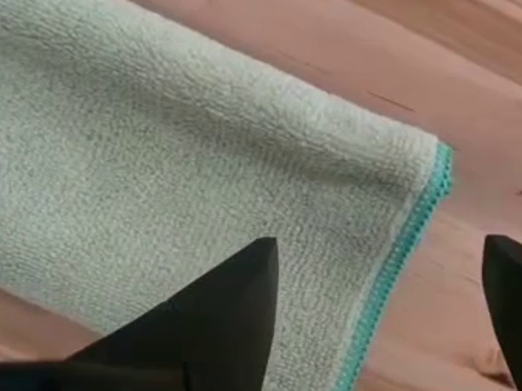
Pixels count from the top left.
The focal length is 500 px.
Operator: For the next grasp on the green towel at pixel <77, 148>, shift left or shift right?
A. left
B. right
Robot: A.
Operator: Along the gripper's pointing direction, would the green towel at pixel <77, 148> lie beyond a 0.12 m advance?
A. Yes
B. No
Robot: B.
